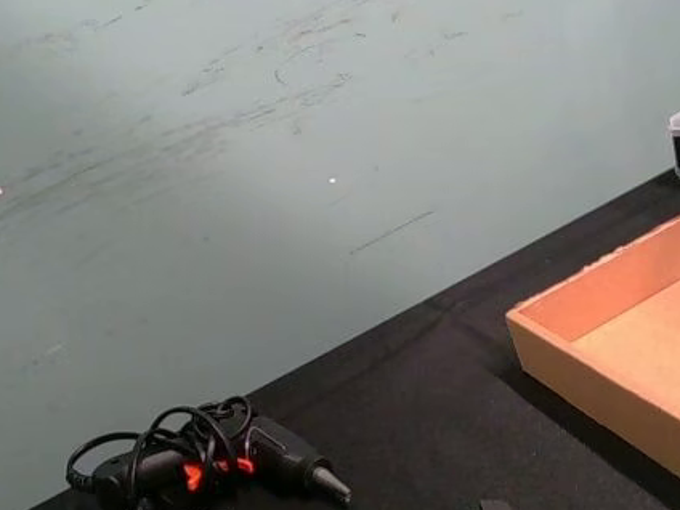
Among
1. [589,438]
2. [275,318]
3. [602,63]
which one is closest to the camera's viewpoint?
[589,438]

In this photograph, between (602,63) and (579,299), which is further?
(602,63)

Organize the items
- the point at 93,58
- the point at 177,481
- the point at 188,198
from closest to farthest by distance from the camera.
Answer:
the point at 177,481, the point at 93,58, the point at 188,198

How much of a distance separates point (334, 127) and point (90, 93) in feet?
0.839

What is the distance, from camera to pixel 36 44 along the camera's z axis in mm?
597

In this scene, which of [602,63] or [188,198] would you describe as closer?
[188,198]

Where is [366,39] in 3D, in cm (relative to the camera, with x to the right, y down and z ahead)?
(2.8, -23.4, 69.6)

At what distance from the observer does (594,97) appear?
31.87 inches

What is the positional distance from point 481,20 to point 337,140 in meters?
0.217

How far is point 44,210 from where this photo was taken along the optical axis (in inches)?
25.08

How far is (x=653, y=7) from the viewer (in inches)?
31.52

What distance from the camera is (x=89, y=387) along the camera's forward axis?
2.298 ft

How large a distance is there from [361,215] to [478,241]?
16.7 centimetres

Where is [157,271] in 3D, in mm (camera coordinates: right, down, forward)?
(-200, 19, 690)

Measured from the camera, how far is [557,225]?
2.784 feet

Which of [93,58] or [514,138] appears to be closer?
[93,58]

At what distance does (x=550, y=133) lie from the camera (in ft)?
2.639

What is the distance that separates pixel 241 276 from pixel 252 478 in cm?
37.9

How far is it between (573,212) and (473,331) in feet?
1.621

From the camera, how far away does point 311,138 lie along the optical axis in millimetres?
706

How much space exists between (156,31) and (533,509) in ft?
1.810

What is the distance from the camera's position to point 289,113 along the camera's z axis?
0.690 metres

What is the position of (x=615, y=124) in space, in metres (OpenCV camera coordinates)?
(0.358, -0.170, 0.833)
